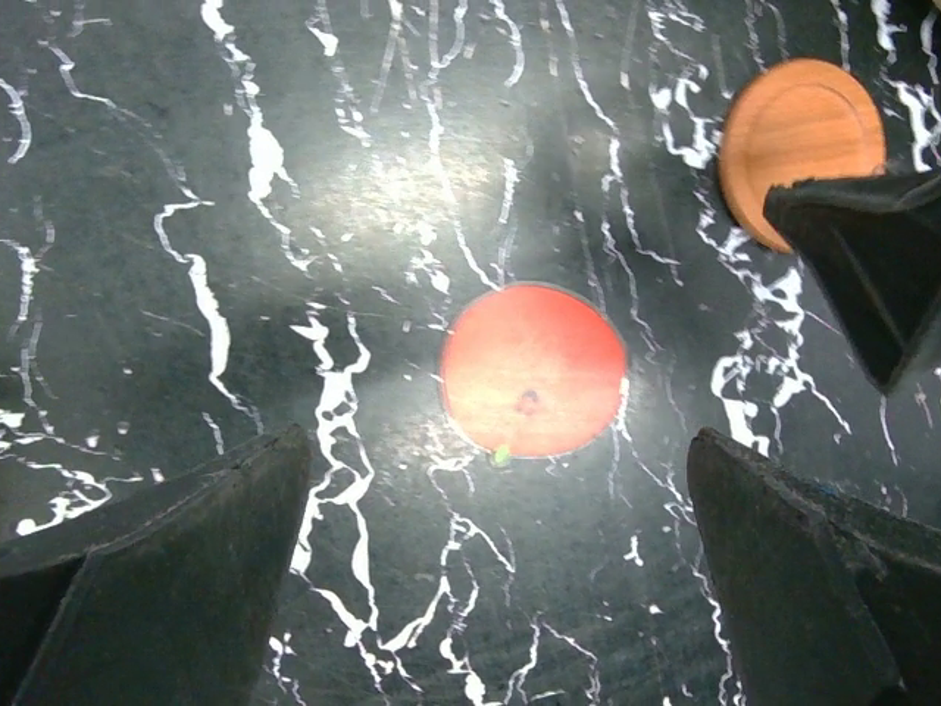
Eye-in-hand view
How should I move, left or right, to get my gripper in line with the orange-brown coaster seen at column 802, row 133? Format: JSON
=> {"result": "right"}
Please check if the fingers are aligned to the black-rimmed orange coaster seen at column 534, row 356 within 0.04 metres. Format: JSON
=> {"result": false}
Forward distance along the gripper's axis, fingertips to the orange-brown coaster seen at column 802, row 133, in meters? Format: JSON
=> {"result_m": 0.193}
